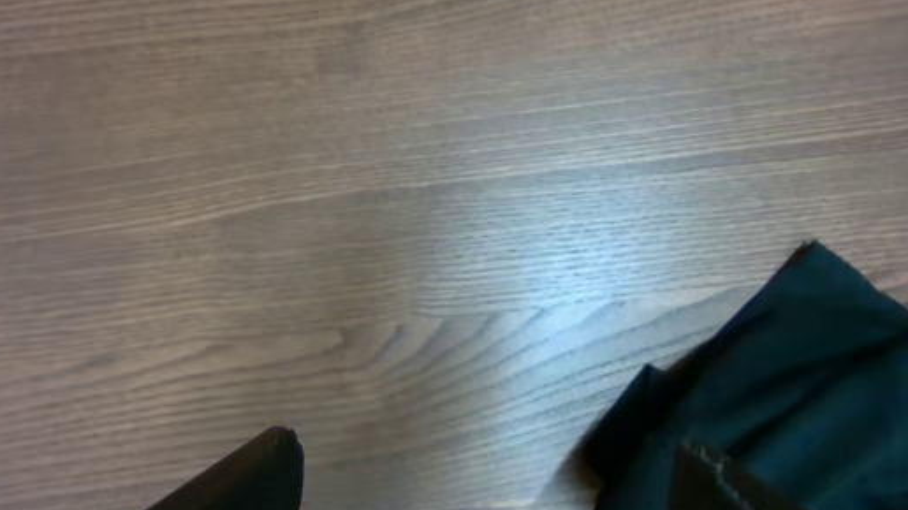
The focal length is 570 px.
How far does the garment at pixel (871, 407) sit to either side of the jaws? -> 24 centimeters to the right
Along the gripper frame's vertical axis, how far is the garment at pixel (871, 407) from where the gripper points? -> 17 centimeters down
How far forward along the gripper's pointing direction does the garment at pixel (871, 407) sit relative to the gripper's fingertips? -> 21 centimeters
